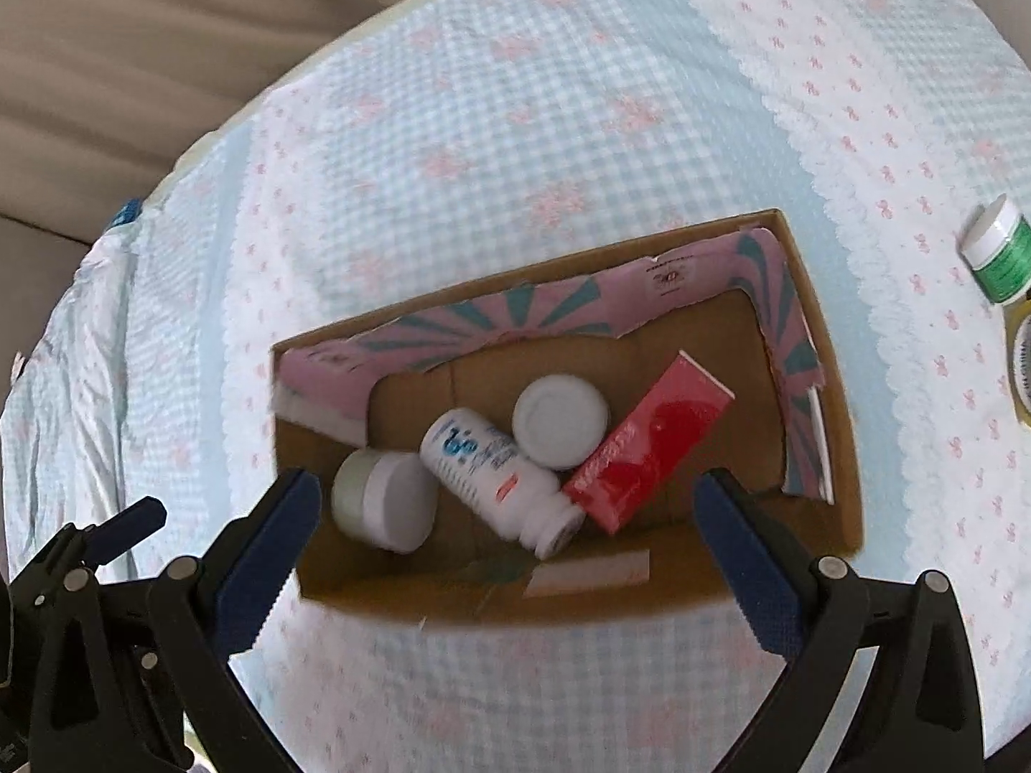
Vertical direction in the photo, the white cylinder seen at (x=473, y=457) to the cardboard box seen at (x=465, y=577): down.
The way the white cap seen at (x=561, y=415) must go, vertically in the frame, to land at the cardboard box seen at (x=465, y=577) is down.
